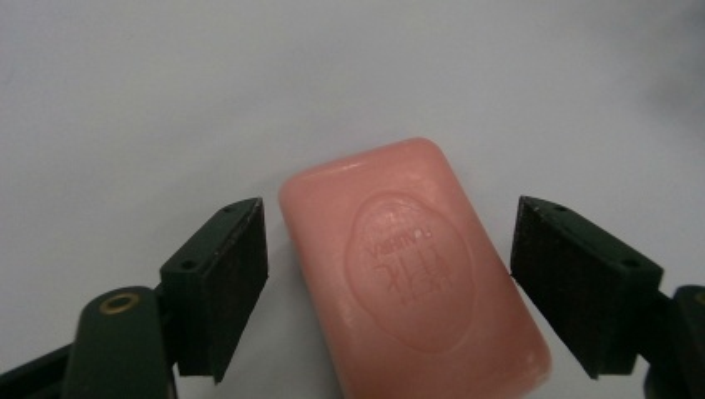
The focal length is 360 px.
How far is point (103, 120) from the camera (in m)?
0.139
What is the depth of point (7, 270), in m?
0.116
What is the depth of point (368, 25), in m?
0.166
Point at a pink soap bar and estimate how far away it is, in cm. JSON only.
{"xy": [431, 333], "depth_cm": 8.9}
